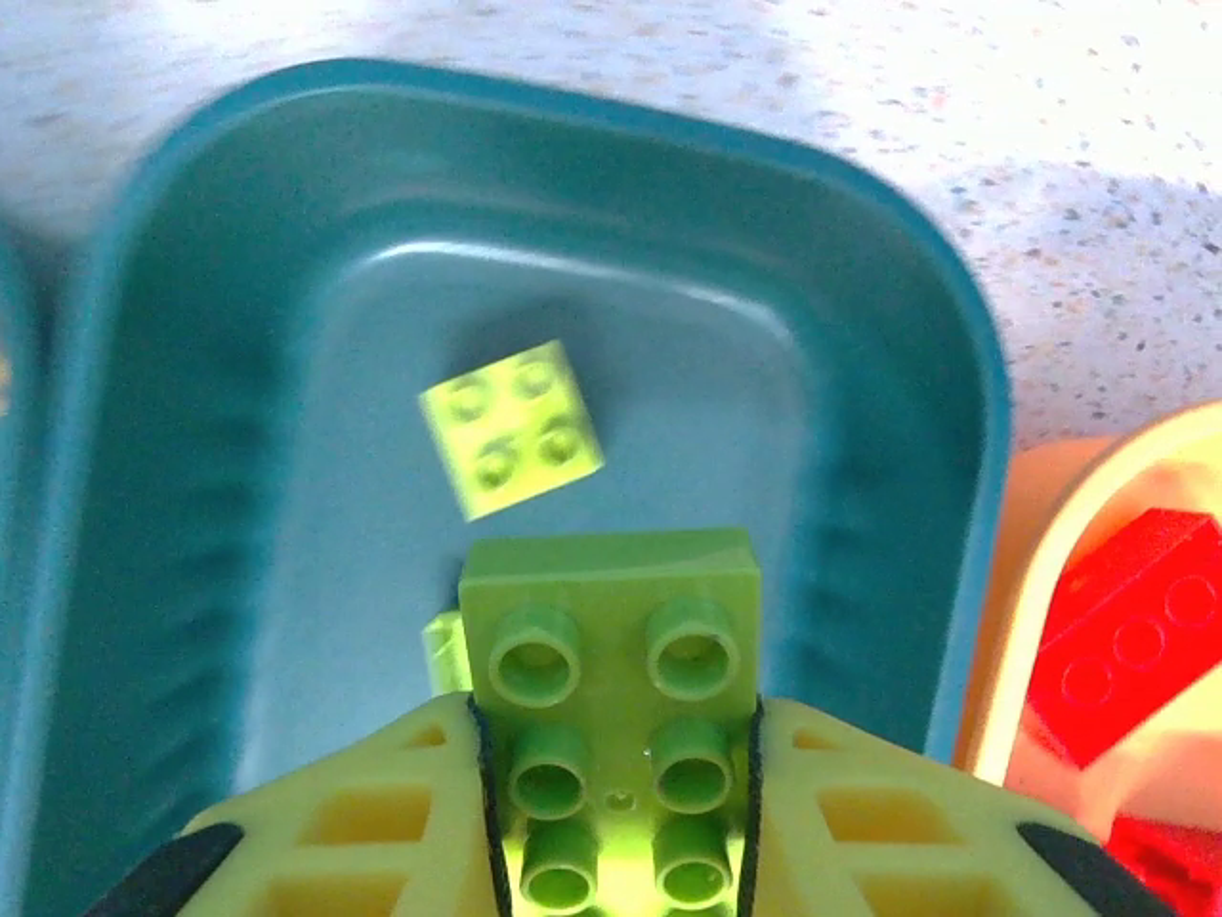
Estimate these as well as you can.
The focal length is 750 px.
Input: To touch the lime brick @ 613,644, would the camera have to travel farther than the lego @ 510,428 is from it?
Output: no
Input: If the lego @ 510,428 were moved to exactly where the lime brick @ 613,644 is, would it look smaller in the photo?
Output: no
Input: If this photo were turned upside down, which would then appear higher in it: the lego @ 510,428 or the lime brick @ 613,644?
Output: the lime brick
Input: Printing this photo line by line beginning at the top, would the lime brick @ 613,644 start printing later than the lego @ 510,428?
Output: yes
